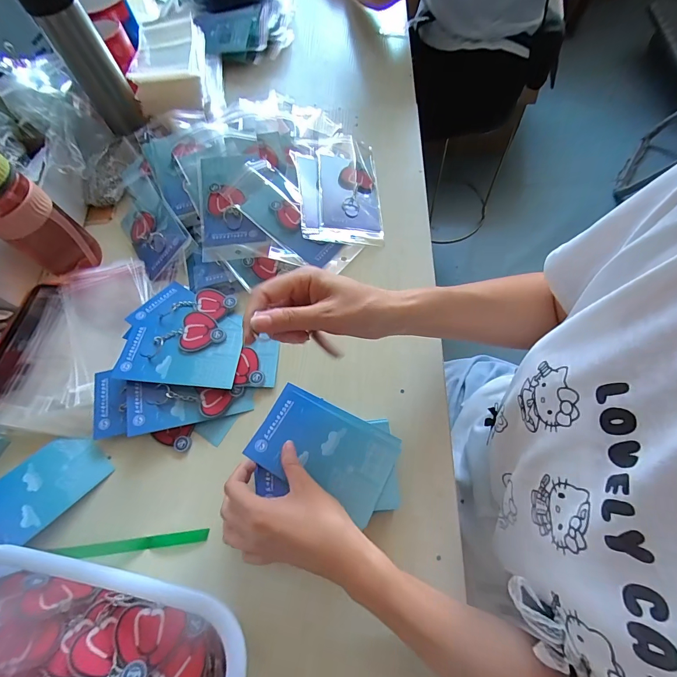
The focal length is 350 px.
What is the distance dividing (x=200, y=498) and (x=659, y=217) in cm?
44.8

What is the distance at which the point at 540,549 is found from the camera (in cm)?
25.0

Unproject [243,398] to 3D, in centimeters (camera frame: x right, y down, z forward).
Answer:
(-11.0, 7.0, 40.6)

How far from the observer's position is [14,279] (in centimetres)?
47.5

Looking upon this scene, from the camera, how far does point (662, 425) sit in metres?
0.186

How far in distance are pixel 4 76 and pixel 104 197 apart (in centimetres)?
19.9

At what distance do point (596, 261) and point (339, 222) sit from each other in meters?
0.306

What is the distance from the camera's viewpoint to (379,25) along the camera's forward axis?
829mm

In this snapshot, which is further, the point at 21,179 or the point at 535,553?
the point at 21,179

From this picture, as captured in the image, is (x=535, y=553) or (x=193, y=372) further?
(x=193, y=372)

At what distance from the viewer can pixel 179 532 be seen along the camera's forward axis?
1.170 ft

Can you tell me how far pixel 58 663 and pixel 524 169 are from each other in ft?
5.772

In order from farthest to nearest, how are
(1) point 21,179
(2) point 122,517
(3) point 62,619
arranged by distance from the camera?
(1) point 21,179, (2) point 122,517, (3) point 62,619

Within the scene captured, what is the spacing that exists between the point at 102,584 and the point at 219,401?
7.13 inches

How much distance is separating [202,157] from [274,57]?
1.377ft

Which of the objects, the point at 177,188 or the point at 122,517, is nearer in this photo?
the point at 122,517

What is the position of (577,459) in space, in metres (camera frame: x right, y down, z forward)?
(0.159, 0.081, 0.234)

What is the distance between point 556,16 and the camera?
88.6 cm

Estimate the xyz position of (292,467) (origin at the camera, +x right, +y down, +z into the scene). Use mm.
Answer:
(-43, 119, 326)

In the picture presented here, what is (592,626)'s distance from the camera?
20.5cm

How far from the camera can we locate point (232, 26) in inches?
28.61

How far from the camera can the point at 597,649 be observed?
20.4cm

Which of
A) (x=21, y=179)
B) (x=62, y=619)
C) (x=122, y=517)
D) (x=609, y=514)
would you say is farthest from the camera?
(x=21, y=179)
